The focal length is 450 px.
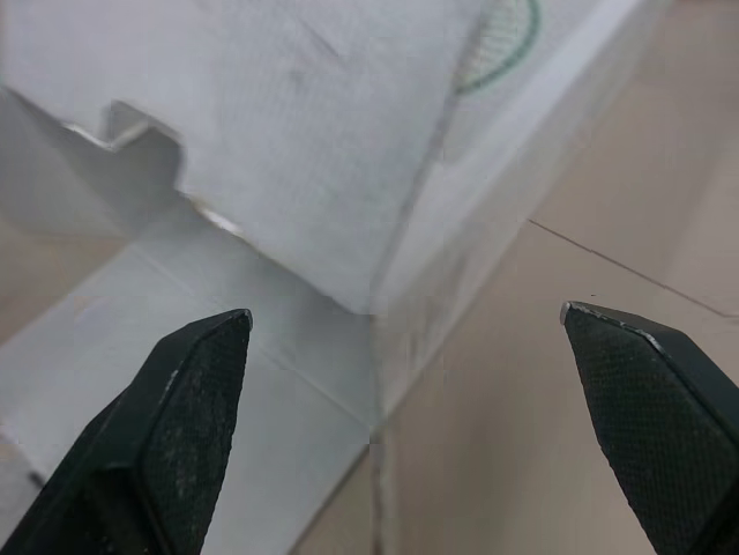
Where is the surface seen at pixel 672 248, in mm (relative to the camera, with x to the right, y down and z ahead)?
(136, -17, 205)

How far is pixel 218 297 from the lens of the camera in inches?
7.80

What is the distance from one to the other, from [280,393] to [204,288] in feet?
0.203

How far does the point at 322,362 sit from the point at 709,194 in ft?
0.669

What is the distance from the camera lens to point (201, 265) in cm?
20.8

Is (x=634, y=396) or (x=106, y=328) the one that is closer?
(x=634, y=396)

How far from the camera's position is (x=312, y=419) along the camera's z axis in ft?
0.552

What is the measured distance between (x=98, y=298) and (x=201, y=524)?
0.535 feet

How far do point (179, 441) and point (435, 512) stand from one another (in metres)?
0.108

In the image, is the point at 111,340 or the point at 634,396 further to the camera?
the point at 111,340

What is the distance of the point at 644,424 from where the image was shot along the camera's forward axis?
73mm

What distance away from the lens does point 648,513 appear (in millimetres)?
72

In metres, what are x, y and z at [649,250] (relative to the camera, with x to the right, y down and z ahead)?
(0.125, -0.016, 0.205)

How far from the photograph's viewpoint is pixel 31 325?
7.65 inches

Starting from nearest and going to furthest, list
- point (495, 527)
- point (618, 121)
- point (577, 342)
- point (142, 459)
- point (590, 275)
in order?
point (142, 459)
point (577, 342)
point (495, 527)
point (590, 275)
point (618, 121)

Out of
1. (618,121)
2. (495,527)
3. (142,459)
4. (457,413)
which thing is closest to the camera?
(142,459)

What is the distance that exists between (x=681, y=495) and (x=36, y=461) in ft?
0.639

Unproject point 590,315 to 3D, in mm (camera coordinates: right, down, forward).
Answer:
(44, 6, 91)

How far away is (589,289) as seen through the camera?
19.4 centimetres

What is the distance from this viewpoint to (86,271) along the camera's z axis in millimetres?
209

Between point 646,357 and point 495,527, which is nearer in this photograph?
point 646,357

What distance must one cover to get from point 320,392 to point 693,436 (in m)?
0.130

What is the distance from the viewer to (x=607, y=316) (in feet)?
0.282
